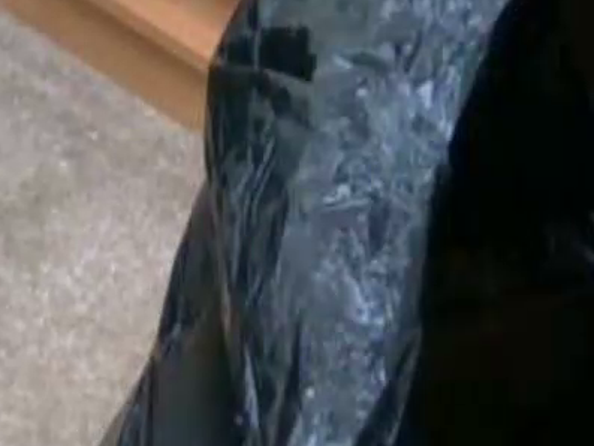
### Compute the depth of the spot at pixel (71, 350) in camera coordinates. I need it in millimeters. Just the number.
506

### Please verify whether the lens is less than 500 millimeters from the spot at pixel (103, 51).
no

### Tell me the distance between the spot at pixel (2, 343) and the spot at pixel (103, 51). I need it in millimeters. Just the number.
285

### In three-dimensional space, how far apart are the spot at pixel (47, 35) and the spot at pixel (36, 437) in millimeters? Just the number.
358

### Distance of the spot at pixel (36, 437) from the lens in millimeters? Just the number.
454

### Which of the spot at pixel (2, 343) or the spot at pixel (147, 96) is the shorter distance from the camera?
spot at pixel (2, 343)

